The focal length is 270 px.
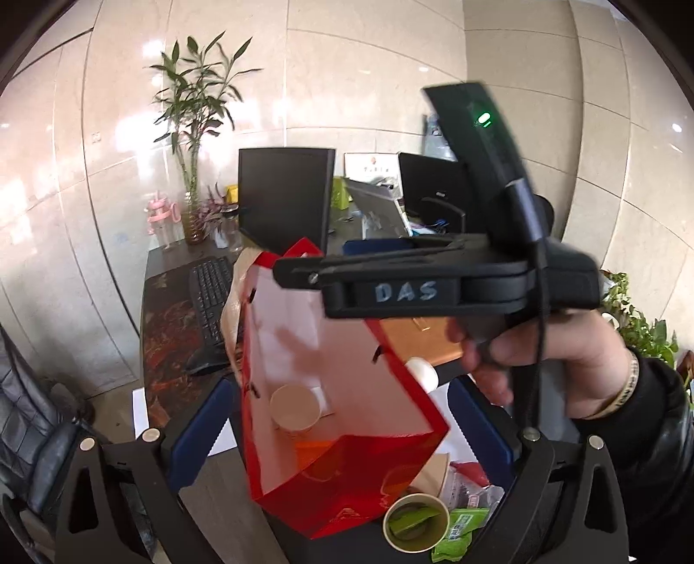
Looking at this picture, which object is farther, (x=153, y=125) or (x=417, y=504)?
(x=153, y=125)

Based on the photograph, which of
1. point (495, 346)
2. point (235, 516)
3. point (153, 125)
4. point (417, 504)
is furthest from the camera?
point (153, 125)

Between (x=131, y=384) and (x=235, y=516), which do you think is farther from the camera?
(x=131, y=384)

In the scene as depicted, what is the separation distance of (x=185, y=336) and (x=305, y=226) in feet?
1.272

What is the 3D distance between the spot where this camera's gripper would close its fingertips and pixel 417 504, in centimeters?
24.7

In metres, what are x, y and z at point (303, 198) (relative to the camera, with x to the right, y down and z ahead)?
(-0.079, -0.210, 0.518)

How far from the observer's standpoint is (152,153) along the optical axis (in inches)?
31.93

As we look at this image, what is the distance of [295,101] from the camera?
3.460ft

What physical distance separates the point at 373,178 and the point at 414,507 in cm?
168.5

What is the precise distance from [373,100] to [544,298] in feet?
5.578

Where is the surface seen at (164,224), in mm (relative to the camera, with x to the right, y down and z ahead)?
(-799, -342, 972)

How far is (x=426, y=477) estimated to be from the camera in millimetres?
267

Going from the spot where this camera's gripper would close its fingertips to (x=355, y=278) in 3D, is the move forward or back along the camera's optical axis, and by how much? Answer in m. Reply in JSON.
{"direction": "back", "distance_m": 0.032}

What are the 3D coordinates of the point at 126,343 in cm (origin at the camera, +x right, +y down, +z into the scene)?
(-122.1, 24.3, 113.4)

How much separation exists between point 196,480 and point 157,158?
3.954ft

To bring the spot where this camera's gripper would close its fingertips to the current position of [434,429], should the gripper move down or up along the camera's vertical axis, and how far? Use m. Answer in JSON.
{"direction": "down", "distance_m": 0.031}

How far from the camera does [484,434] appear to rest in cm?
7.4

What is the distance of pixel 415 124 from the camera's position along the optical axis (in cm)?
152.8

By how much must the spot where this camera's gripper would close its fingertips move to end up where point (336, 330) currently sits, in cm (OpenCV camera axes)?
(-0.6, -0.3, 15.6)

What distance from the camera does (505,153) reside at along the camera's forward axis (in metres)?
0.076

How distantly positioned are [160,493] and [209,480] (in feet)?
1.259

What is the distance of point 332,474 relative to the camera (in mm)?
124

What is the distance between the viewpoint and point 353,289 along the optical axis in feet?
0.334

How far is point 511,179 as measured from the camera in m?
0.079

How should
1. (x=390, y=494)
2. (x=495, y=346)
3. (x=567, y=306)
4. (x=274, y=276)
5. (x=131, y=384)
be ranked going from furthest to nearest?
(x=131, y=384) → (x=390, y=494) → (x=274, y=276) → (x=495, y=346) → (x=567, y=306)

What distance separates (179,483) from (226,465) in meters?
0.364

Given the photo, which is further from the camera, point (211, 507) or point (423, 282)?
point (211, 507)
